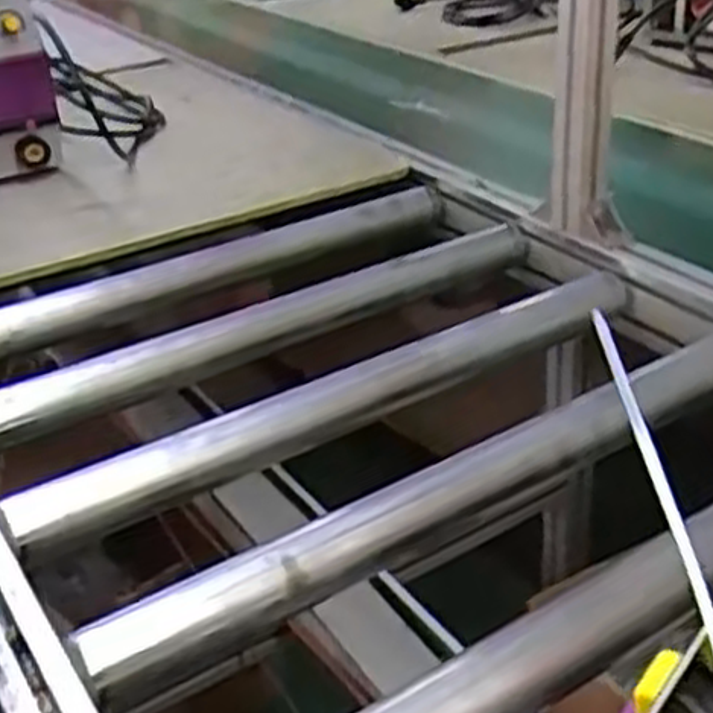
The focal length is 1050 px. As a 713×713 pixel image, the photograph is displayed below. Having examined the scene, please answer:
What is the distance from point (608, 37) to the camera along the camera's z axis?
37.91 inches

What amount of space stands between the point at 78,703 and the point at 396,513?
234mm

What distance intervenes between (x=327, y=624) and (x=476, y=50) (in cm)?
127.3

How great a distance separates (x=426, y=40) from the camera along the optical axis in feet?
6.30

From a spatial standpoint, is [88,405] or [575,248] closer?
[88,405]

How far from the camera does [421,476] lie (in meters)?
0.76

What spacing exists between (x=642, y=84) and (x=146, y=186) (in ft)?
2.67

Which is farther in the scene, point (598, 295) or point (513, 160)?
point (513, 160)

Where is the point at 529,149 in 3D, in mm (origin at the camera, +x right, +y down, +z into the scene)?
(273, -324, 1620)

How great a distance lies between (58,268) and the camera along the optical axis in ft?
3.51

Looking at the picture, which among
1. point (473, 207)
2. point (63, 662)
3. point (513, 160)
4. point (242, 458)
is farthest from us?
point (513, 160)

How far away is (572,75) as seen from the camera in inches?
39.03

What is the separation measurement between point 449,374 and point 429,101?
0.74 meters

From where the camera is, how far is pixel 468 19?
1.98m

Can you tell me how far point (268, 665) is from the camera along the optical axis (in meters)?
1.04

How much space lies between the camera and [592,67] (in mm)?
972

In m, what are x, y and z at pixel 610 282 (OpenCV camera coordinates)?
(0.240, -0.070, 0.985)

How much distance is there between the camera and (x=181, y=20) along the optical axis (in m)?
2.36

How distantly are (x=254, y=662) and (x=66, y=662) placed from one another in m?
0.41

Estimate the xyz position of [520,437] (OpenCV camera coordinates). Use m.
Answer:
(0.121, 0.058, 0.778)

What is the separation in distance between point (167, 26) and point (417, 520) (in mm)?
1949

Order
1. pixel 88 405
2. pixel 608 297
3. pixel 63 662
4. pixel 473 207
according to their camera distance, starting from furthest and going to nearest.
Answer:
1. pixel 473 207
2. pixel 608 297
3. pixel 88 405
4. pixel 63 662

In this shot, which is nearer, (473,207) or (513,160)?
(473,207)
